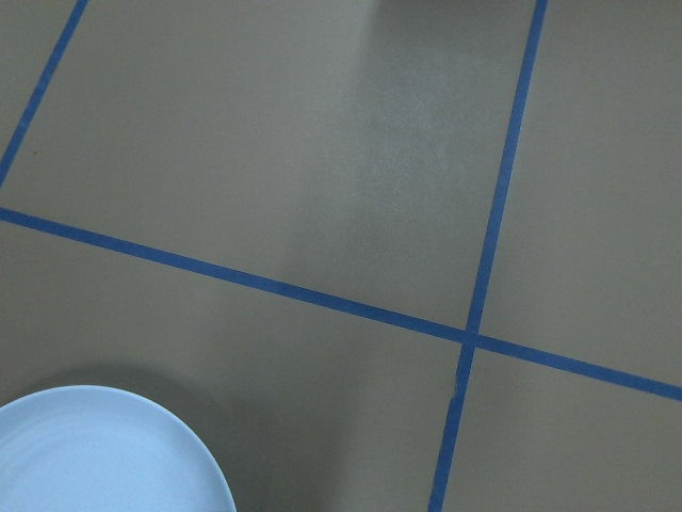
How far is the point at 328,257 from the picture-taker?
15.31 inches

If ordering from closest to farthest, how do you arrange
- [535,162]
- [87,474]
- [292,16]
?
1. [87,474]
2. [535,162]
3. [292,16]

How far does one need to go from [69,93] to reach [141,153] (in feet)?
0.285

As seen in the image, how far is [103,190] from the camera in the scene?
402 millimetres

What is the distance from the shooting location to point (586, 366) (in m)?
0.370

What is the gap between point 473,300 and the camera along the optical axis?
15.00 inches

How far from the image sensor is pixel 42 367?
1.217 feet

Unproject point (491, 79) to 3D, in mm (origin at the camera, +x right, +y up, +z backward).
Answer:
(129, 150, -424)

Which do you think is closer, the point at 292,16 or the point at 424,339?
the point at 424,339

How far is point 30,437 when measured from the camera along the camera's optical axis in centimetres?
35.3

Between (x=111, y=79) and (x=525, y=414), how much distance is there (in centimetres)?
43.3

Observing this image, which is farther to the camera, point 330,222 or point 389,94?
point 389,94

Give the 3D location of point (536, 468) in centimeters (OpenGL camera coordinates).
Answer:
(14.0, -15.4, -35.4)

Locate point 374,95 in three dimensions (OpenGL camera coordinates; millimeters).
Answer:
(27, 136, -421)

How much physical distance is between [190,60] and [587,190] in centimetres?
35.3

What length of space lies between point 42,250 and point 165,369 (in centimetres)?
14.0

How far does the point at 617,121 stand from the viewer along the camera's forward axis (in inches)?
16.36

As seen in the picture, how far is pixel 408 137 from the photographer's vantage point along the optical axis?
1.351ft

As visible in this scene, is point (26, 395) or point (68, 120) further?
point (68, 120)

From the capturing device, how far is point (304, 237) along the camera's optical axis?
392 millimetres

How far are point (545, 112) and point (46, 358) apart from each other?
44.5 centimetres

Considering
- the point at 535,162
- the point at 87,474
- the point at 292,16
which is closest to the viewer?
the point at 87,474

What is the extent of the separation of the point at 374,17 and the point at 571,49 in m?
0.175
